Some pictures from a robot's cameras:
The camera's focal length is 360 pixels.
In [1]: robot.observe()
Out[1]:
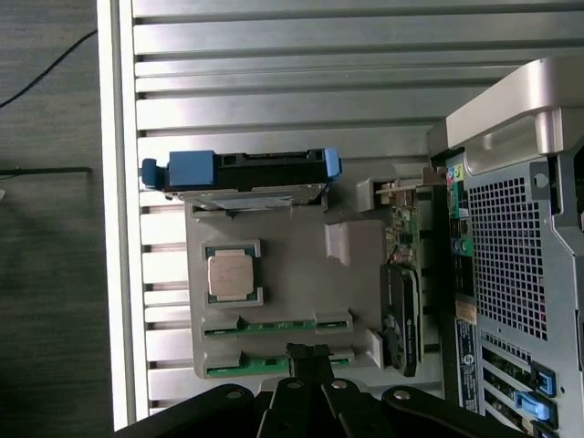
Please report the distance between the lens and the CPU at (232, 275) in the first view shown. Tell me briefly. About 0.349m from the camera.
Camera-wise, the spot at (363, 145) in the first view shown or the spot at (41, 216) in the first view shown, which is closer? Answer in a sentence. Pretty sure it's the spot at (363, 145) in the first view shown.
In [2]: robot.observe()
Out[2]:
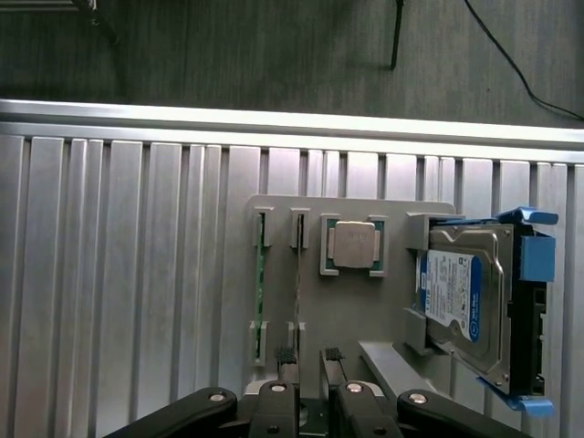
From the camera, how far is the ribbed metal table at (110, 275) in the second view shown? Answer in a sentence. The camera is 0.355m from the ribbed metal table at (110, 275) in the second view shown.
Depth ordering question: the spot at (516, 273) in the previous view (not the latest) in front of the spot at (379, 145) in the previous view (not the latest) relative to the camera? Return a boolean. true
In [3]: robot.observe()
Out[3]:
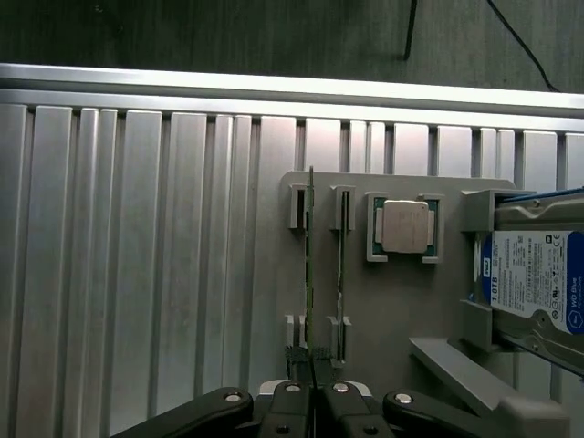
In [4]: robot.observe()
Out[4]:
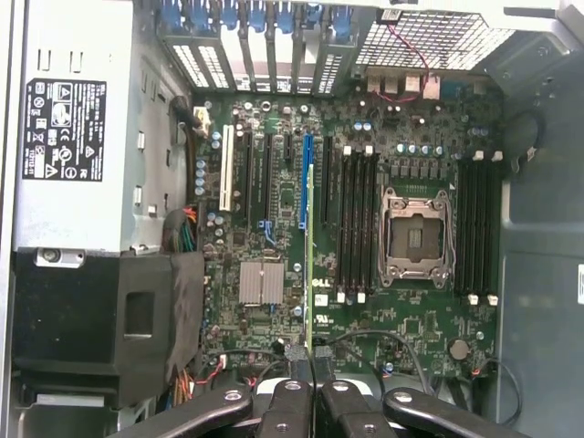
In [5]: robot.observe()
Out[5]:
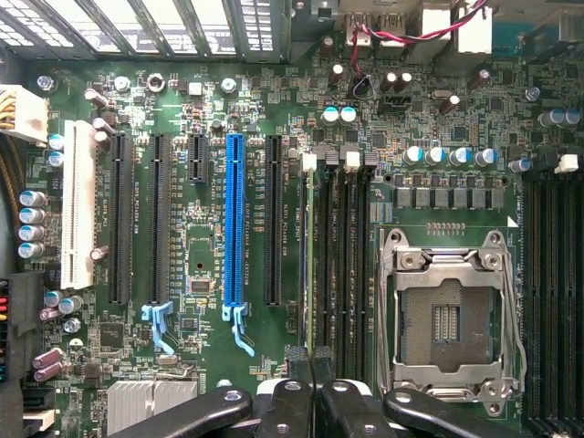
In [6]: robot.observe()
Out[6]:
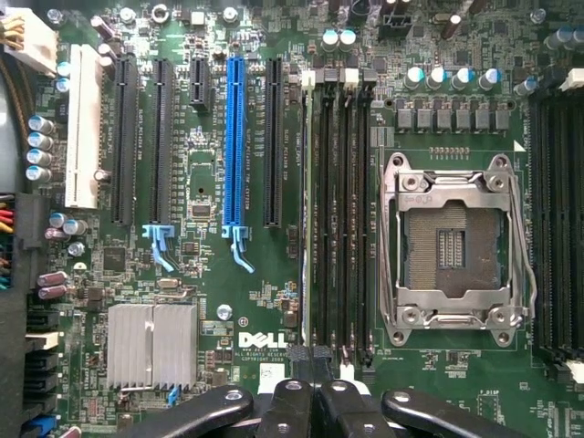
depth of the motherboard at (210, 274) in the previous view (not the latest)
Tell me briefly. About 0.198m.
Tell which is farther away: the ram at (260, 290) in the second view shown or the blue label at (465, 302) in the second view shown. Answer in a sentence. The ram is deeper.
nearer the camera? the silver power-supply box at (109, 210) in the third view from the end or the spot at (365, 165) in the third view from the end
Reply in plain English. The silver power-supply box at (109, 210) in the third view from the end, I think.
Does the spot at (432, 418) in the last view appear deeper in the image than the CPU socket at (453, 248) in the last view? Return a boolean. false
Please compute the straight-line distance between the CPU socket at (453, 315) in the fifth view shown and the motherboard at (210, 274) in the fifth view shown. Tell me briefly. 0.137m
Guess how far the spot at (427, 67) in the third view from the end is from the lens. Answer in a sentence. That's 0.338m.
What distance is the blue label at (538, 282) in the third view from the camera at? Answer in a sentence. The depth is 0.229m.
